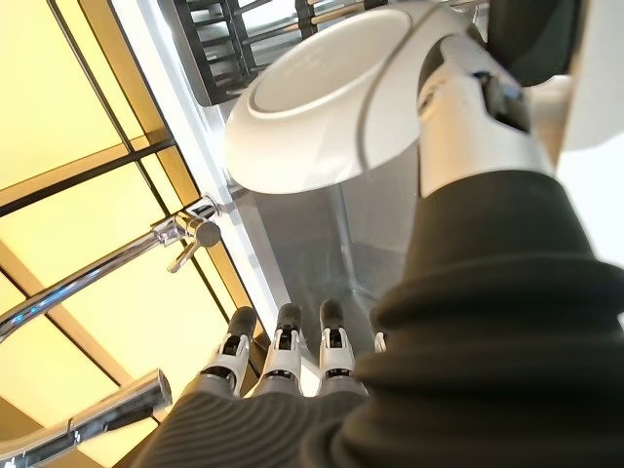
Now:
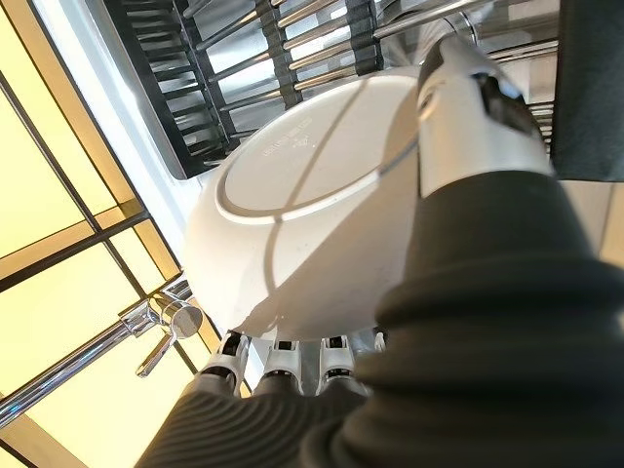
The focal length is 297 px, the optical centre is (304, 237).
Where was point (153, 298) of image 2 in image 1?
[178, 216]
